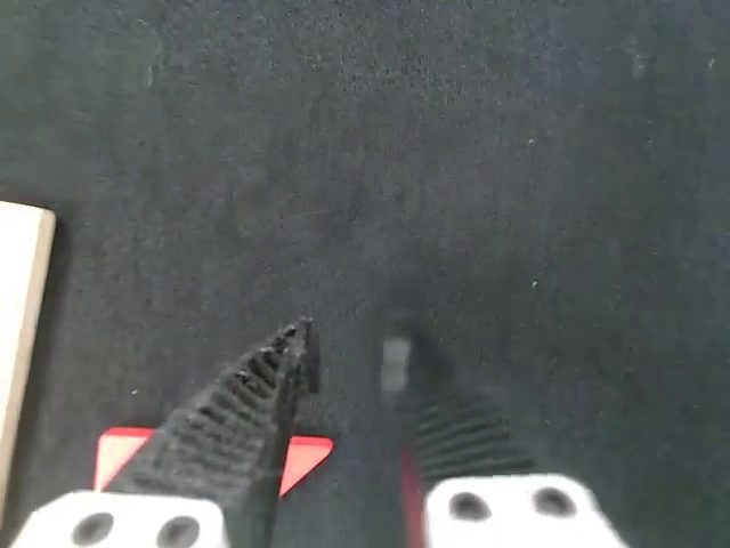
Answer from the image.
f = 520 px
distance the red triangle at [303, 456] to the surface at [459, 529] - 97 mm
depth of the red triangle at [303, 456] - 161 mm
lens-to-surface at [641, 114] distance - 182 mm
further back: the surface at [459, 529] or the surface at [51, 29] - the surface at [51, 29]
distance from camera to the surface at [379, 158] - 172 mm
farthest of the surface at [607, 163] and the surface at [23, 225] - the surface at [607, 163]
